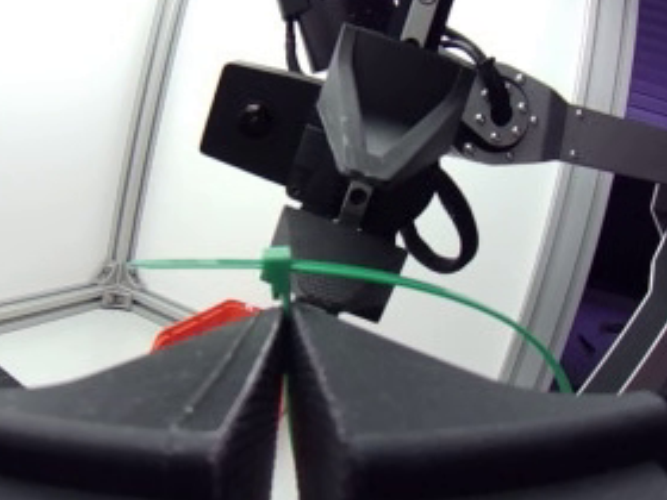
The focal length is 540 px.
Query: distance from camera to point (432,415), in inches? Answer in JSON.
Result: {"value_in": 1.9}
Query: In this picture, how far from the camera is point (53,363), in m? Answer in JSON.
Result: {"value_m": 0.683}
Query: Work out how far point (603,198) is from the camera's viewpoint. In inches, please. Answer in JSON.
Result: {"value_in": 26.5}
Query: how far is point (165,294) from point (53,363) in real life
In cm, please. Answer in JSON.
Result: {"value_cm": 30.8}
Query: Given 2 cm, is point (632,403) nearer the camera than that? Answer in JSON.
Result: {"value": false}
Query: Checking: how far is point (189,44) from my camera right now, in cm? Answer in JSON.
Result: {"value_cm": 88.8}
